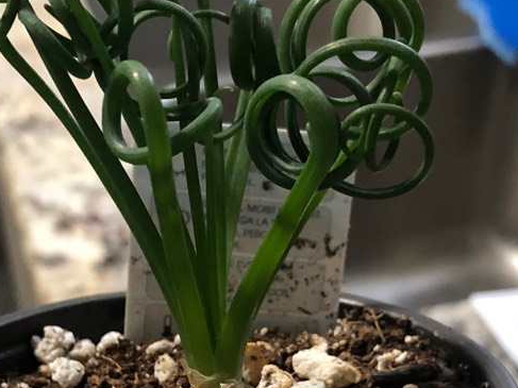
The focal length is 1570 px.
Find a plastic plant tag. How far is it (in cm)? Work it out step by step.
Position in the image: (293, 281)
Endpoints: (129, 281), (346, 247)
Apparent size = √((346 - 129)² + (281 - 247)²) = 220 px
True size ≈ 4.4 cm
Depth = focal length × true size / apparent size = 1570 × 4.4 / 220 = 31.4 cm
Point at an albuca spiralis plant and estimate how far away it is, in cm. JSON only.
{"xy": [193, 132], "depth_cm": 24.6}
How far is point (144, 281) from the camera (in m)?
0.316
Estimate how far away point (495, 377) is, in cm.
29.6
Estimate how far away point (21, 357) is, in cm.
32.4
